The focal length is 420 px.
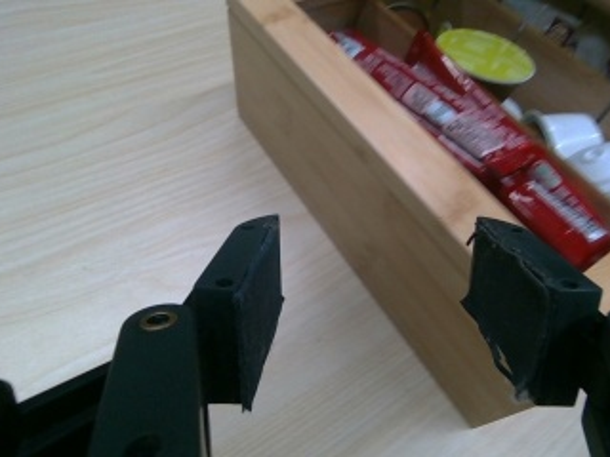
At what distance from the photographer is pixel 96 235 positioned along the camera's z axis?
22.7 centimetres

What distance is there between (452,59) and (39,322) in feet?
0.765

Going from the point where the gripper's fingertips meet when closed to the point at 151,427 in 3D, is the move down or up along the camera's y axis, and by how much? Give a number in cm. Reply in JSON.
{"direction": "down", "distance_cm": 1.6}

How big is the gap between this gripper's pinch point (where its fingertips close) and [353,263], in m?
0.104

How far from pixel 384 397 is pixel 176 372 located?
0.149 meters

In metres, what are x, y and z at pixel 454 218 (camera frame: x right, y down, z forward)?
(0.051, -0.004, 0.136)

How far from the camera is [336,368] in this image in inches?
7.57

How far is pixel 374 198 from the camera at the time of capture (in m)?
0.168

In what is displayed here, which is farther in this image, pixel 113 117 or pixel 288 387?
pixel 113 117

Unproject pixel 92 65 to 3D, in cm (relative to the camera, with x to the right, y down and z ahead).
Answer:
(-14.7, -11.4, 30.1)

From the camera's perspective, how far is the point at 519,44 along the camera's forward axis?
0.235 metres

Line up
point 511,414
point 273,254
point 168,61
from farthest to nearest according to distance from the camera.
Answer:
1. point 168,61
2. point 511,414
3. point 273,254

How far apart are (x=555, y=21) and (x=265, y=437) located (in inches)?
11.14

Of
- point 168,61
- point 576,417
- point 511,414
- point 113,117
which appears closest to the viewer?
point 511,414

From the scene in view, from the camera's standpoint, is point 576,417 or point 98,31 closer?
point 576,417

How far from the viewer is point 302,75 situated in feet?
0.589

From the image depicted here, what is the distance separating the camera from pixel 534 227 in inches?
6.07

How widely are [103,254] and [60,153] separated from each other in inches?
3.12

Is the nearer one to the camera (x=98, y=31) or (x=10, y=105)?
(x=10, y=105)

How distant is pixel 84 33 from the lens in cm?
32.2

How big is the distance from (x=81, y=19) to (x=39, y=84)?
3.04 inches

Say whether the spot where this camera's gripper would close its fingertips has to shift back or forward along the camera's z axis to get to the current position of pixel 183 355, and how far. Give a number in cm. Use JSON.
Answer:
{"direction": "back", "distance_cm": 4.9}

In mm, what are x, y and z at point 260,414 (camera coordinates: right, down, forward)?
(-19, 80, 181)

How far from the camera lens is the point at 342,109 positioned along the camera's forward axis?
0.164 m

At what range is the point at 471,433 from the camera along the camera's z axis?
0.178m

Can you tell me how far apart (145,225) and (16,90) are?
0.471ft

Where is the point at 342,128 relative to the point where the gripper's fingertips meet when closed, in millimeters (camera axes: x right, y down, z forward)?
(-5, -48, 56)
